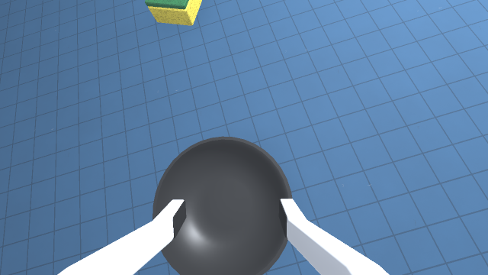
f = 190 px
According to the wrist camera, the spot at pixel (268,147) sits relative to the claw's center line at 3 centimeters up.
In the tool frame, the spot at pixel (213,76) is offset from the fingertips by 3 centimeters to the left, 11 centimeters up and 12 centimeters forward.
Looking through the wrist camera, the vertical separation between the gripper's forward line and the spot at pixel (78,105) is 8 centimeters up.
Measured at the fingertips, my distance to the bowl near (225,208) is 6 centimeters.
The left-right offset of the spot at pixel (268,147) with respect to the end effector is 4 centimeters to the right.
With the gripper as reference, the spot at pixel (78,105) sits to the left.
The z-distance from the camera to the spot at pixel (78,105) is 26 centimeters.
